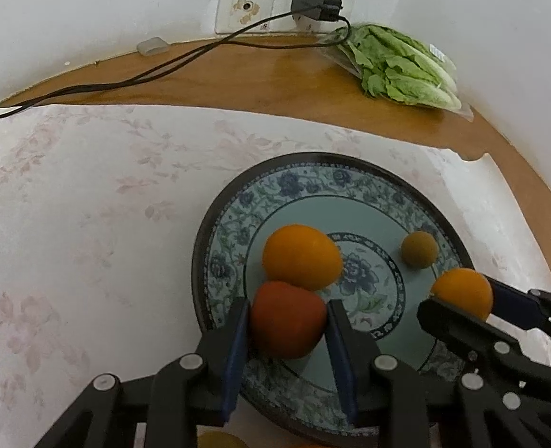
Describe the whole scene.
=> A black gripper is holding a reddish-orange round object above a patterned plate on a table with a pale floral covering. Other round, fruit-like items are on or near the plate. Behind it are a wooden surface, a wall outlet with a black plug and cable, and some bagged greens.
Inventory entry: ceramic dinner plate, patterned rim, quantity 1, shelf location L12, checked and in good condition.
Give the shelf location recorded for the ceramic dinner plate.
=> The recorded shelf location is L12.
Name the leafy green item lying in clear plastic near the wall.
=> It looks like a head of romaine lettuce in a plastic bag.
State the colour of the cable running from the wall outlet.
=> The cable is black.
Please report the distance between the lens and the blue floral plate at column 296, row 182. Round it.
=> roughly 18 cm
